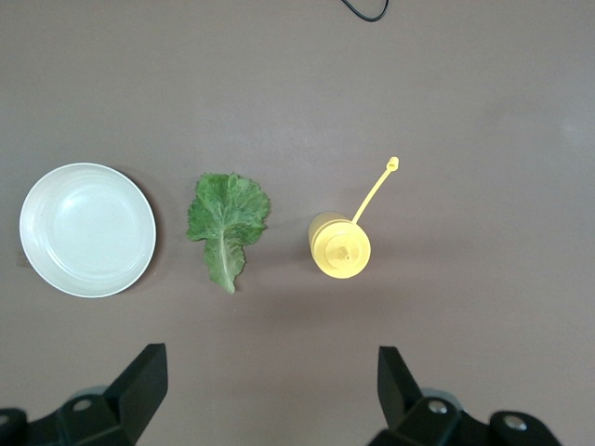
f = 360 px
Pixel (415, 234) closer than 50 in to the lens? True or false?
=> True
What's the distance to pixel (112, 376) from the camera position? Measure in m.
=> 0.569 m
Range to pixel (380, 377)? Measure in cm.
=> 14.4 cm
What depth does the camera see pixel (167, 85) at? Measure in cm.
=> 52.4 cm
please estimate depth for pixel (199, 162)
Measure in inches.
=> 21.1 in
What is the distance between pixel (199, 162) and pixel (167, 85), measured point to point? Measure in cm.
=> 12.0 cm
